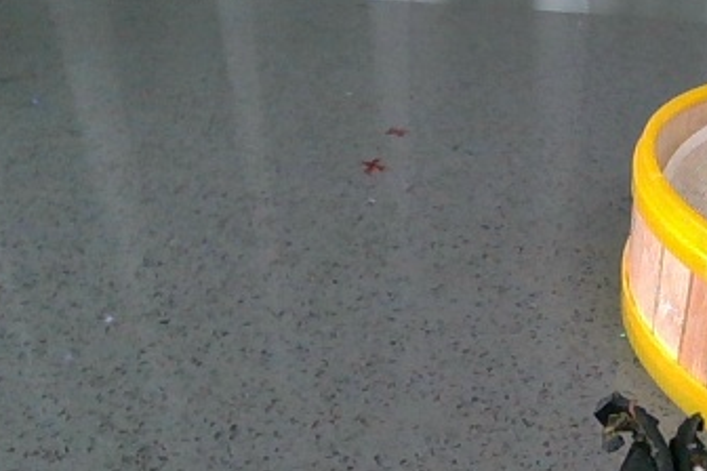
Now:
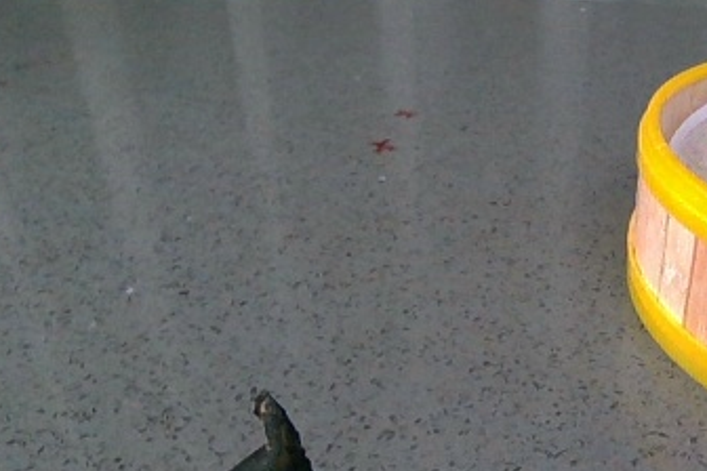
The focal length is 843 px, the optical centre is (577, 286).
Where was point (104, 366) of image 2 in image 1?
[79, 401]
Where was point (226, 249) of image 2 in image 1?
[209, 274]
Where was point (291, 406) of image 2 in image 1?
[271, 445]
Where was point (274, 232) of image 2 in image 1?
[259, 256]
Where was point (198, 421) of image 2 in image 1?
[175, 461]
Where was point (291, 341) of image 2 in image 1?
[274, 374]
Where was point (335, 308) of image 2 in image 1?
[320, 338]
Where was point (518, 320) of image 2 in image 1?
[508, 352]
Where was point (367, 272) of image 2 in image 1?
[353, 300]
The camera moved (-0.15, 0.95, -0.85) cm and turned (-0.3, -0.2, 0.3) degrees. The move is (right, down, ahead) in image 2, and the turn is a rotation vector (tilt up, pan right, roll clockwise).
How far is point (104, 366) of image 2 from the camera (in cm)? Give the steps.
Same point in image 1: (79, 401)
Lens distortion: small
Corrected for the turn = (79, 401) rotated by (0.3, 0.2, -0.3) degrees = (84, 399)
Shift in y = 399 - 366 = 33 px
Pixels from centre = 399 - 286 = 113 px
Depth = (focal length · move down - pixels from centre · move ahead) / shift = (843 · 0.95 - 113 · (-0.85)) / 33 = (800.85 - (-96.05)) / 33 = 896.9 / 33 = 27.2 cm
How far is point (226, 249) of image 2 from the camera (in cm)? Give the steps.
Same point in image 1: (209, 274)
Lens distortion: small
Corrected for the turn = (209, 274) rotated by (0.3, 0.2, -0.3) degrees = (212, 272)
Shift in y = 272 - 249 = 23 px
Pixels from centre = 272 - 286 = -14 px
Depth = (focal length · move down - pixels from centre · move ahead) / shift = (843 · 0.95 - (-14) · (-0.85)) / 23 = (800.85 - 11.9) / 23 = 788.95 / 23 = 34.3 cm
